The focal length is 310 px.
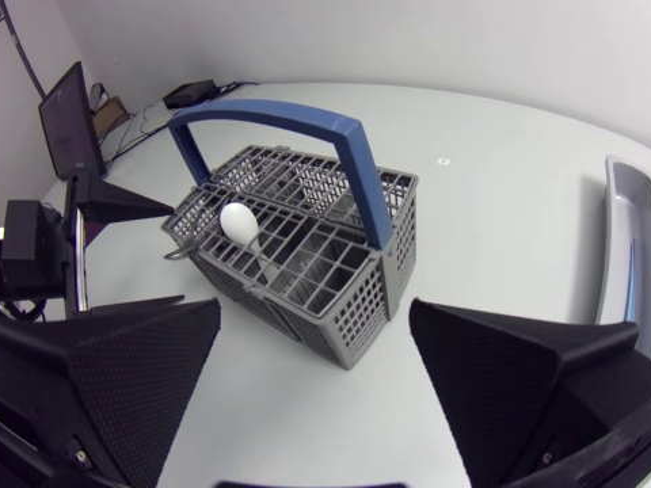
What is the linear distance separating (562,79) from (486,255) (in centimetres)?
44.4

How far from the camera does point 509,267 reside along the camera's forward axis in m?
0.296

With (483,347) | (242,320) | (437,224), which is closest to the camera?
(483,347)

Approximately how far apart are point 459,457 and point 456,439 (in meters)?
0.178

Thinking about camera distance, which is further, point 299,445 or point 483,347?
point 299,445

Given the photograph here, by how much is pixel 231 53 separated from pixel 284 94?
32.0 centimetres

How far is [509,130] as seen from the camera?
1.470ft

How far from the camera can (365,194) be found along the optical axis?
17.4cm

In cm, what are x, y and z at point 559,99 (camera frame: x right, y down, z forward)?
(47.9, -28.4, 43.9)

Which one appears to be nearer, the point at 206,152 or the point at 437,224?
the point at 437,224

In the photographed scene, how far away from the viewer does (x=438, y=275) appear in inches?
12.42

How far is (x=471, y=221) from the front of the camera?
0.349m

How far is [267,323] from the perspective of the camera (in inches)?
12.67

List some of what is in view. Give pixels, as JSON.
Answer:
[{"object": "drawer organizer", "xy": [615, 258]}]

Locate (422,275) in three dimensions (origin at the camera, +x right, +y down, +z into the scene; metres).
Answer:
(0.105, 0.035, 0.322)

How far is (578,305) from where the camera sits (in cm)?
23.9

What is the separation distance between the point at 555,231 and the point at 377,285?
25.6 centimetres

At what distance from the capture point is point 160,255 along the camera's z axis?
1.486 ft
